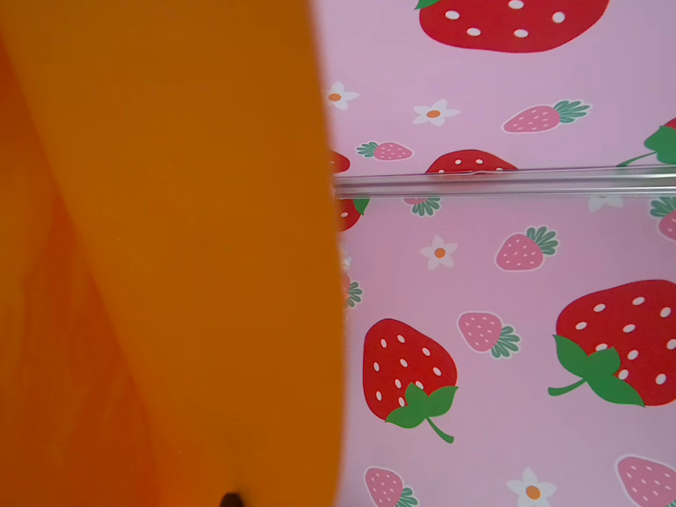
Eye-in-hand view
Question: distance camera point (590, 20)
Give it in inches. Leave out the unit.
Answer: 19.4

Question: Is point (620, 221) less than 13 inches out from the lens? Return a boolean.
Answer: false

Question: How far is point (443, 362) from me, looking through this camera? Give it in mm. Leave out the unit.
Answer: 767

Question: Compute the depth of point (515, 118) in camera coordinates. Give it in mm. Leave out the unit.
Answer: 655

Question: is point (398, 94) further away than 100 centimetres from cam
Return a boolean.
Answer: false

